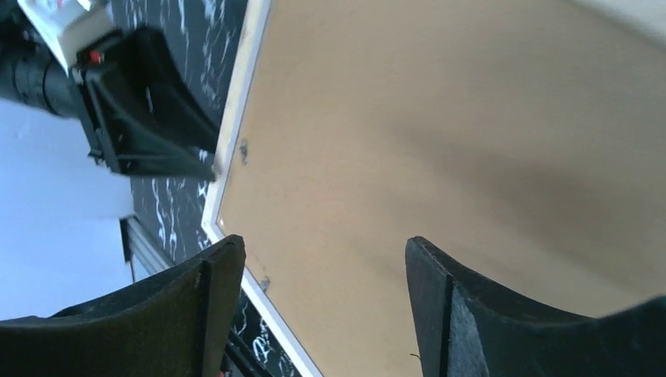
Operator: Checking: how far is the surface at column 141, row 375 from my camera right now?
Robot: ~2.8 inches.
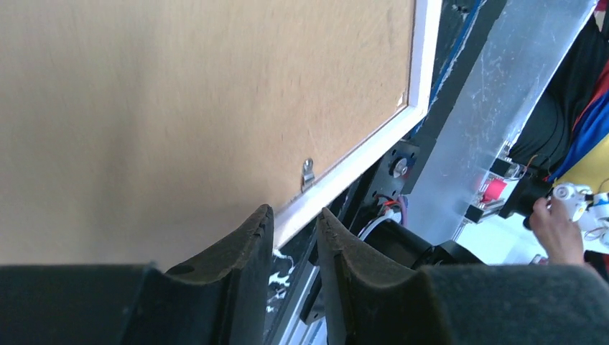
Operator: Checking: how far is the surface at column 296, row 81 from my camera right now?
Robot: ~6.1 inches.
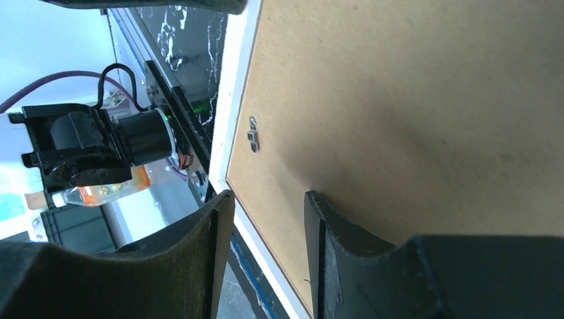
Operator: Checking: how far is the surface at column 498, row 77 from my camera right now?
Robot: ~2.9 inches.
